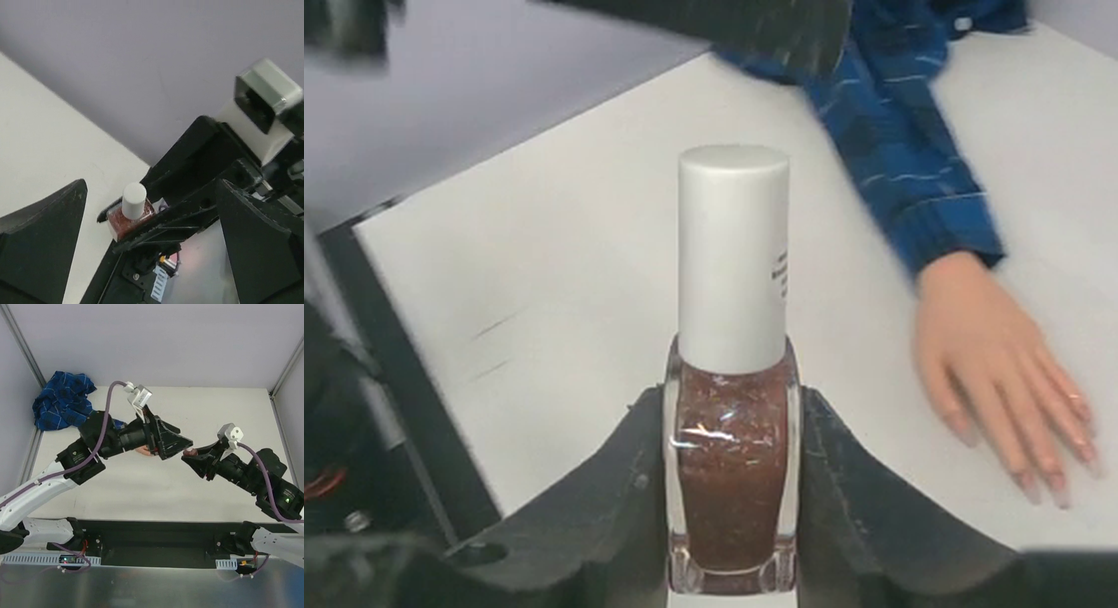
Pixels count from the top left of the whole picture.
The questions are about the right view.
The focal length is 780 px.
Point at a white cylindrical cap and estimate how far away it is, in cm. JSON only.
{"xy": [732, 257], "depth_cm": 11.1}
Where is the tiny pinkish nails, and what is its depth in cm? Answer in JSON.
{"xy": [1055, 481], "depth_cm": 49.0}
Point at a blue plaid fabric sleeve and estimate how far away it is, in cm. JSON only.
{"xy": [899, 128], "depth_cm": 68.8}
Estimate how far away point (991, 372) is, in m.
0.521
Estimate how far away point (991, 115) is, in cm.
73.5
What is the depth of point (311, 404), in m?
0.513
